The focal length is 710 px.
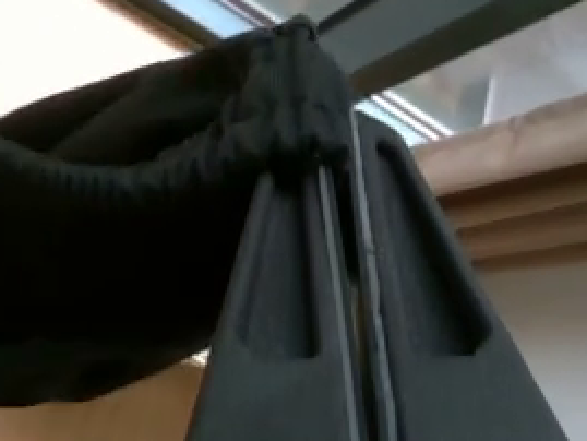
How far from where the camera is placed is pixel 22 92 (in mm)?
1154

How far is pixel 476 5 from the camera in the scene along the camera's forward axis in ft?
3.060

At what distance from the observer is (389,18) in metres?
1.155

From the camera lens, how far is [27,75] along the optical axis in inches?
45.55

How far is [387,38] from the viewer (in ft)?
3.729

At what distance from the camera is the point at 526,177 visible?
1055 millimetres

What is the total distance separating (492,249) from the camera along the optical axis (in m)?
1.215
